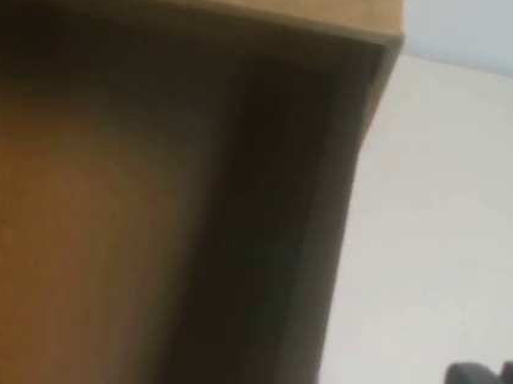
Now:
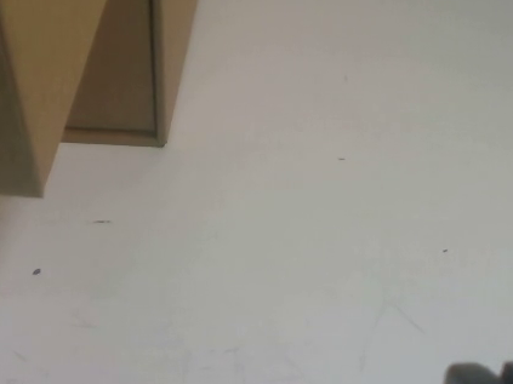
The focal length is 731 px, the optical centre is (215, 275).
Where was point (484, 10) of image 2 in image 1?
out of view
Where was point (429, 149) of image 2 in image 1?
out of view
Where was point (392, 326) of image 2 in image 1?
out of view
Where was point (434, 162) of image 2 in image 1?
out of view
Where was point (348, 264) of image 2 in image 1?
out of view
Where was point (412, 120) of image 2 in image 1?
out of view
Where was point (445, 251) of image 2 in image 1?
out of view
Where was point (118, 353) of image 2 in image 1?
out of view
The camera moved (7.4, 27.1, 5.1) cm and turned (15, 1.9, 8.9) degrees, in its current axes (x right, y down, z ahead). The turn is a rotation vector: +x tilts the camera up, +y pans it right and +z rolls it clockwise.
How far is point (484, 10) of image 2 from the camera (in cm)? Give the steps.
In image 1: out of view, so can't triangulate
Depth by eye ~ 56.1 cm
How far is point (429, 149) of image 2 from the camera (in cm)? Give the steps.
In image 1: out of view, so can't triangulate
Depth by eye ~ 40.9 cm
